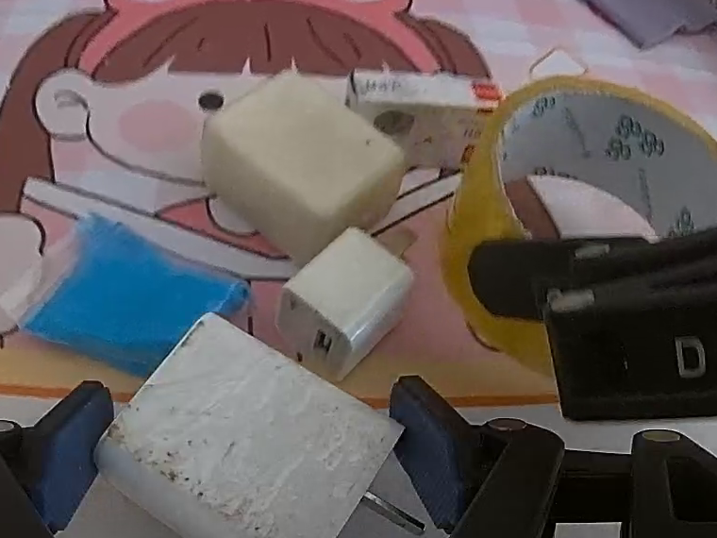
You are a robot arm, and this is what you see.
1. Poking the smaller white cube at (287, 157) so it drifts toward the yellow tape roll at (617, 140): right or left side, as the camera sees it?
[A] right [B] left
B
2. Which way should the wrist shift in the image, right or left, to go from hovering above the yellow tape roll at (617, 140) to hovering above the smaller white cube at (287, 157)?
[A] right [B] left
B
